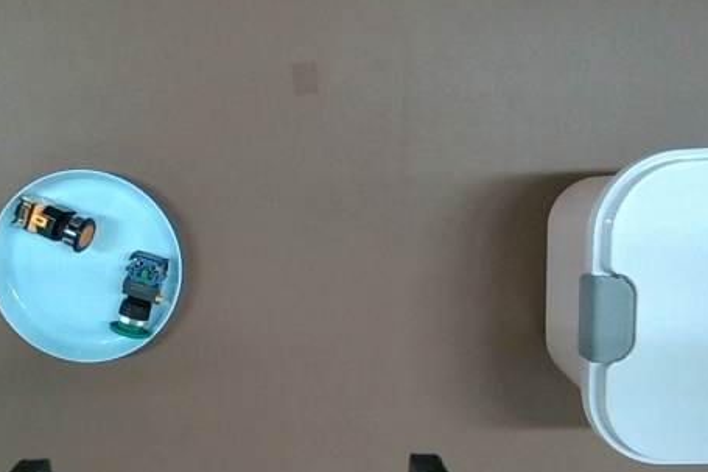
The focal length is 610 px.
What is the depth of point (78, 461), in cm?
61.1
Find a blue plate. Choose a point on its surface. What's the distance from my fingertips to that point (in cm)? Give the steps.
Where the fingertips would meet: pixel (234, 468), depth ≈ 16.4 cm
Blue plate: pixel (58, 295), depth ≈ 58.7 cm
Forward = object depth - fingertip depth = 58.7 - 16.4 = 42.3 cm
Right of the fingertips ≈ -19.9 cm
Down from the fingertips ≈ -0.9 cm
Total distance = sqrt(forward^2 + right^2 + down^2) = sqrt(42.3^2 + (-19.9)^2 + (-0.9)^2) = 46.8 cm
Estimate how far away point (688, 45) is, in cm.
55.7
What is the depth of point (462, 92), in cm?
56.4
